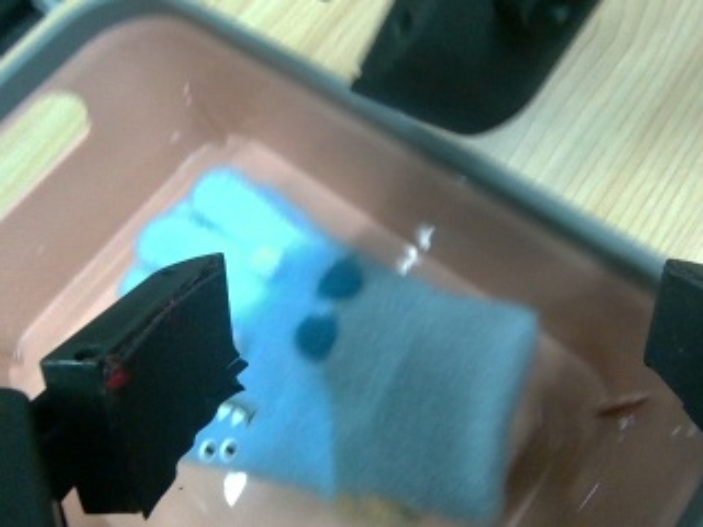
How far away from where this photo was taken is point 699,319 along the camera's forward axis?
78 millimetres

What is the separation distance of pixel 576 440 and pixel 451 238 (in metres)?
0.089

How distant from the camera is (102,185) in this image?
0.808ft

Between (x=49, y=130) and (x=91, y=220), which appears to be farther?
(x=49, y=130)

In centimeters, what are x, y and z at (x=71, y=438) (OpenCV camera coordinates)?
(-3.3, 2.1, 5.9)

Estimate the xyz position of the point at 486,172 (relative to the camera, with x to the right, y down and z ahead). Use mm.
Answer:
(37, -25, 127)

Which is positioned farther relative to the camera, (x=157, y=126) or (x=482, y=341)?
(x=157, y=126)

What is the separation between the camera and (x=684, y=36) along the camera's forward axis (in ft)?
0.732

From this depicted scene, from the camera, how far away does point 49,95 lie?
8.24 inches

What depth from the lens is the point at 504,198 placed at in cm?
12.8

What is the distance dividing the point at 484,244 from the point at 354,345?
57 millimetres

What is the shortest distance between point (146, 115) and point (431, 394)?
0.199 m

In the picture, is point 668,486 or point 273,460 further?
point 273,460

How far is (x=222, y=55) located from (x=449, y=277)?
0.130m

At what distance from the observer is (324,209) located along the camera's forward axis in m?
0.237

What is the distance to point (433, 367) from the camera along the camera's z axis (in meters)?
0.130

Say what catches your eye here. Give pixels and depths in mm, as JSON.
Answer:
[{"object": "pink tray", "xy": [29, 273], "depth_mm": 244}]

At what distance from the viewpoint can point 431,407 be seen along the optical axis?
0.128m
